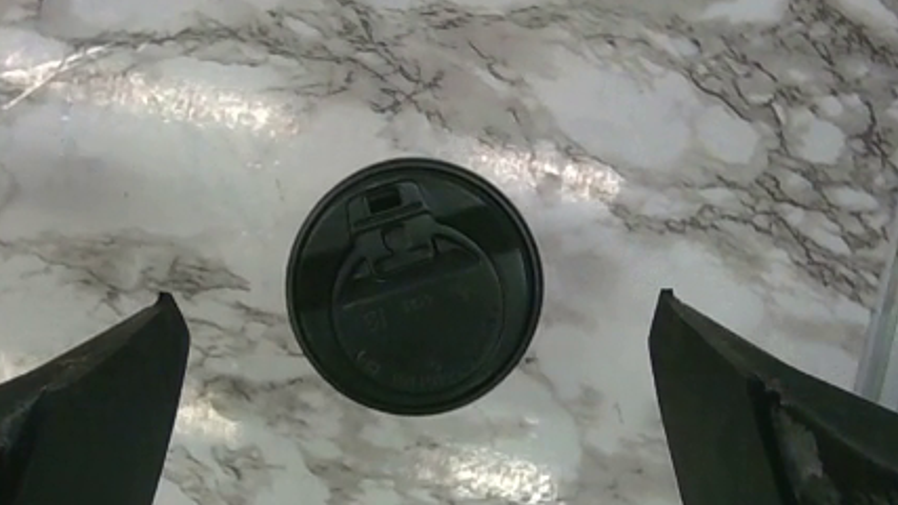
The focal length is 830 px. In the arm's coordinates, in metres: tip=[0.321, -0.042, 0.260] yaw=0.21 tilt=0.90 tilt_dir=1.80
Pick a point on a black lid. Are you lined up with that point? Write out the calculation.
Black lid: at (413, 280)
Spot straight below the gripper: (442, 280)
Gap right in the picture ≈ -0.010 m
Gap up in the picture ≈ 0.000 m
Picture right, in the arm's axes = (cos(yaw), sin(yaw)) = (cos(0.21), sin(0.21)) = (0.978, 0.208)
Picture up, in the arm's axes = (-sin(yaw), cos(yaw)) = (-0.208, 0.978)
Move = gap right × picture right + gap up × picture up = -0.010 × (0.978, 0.208) + 0.000 × (-0.208, 0.978) = (-0.010, -0.002) m
New position = tip + move = (0.321, -0.042) + (-0.010, -0.002) = (0.311, -0.044) m
Length of the move = √((-0.010)² + (-0.002)²) = 0.010 m
Lined up (within 0.02 m)? 0.010 < 0.02, so yes
